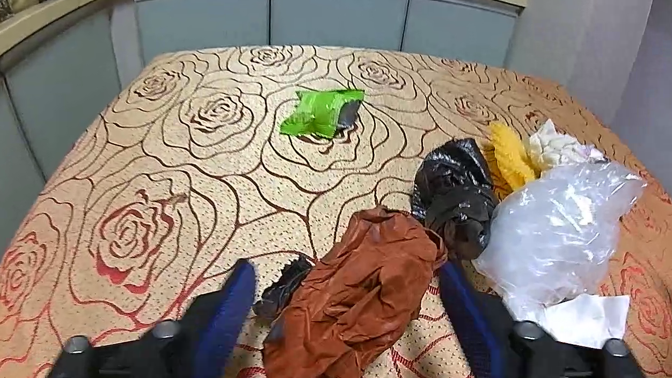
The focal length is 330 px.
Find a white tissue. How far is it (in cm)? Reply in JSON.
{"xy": [587, 317], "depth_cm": 12.0}
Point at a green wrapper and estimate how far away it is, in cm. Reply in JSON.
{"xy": [324, 113], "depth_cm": 25.5}
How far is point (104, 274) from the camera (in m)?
0.15
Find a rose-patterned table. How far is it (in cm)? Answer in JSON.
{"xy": [158, 159], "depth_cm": 22.6}
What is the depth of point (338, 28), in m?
0.80
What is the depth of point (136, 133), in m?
0.25
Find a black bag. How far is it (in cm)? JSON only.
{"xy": [455, 196], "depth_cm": 16.9}
